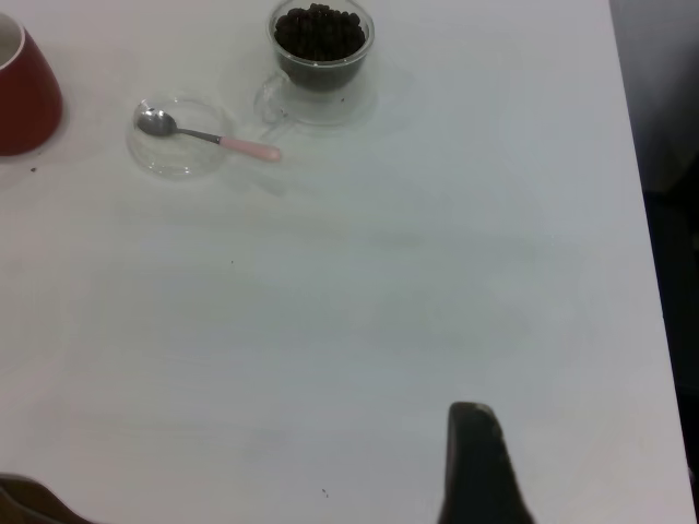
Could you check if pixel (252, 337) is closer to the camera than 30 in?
Yes.
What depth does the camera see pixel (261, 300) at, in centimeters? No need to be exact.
Around 51 cm.
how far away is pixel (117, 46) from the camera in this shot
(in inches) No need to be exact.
Its depth is about 25 in.
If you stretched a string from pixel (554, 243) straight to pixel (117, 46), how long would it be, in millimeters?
approx 433 mm
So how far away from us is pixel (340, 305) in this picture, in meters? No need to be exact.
Depth: 0.51 m.
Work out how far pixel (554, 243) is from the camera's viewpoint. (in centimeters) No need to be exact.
55 cm from the camera.
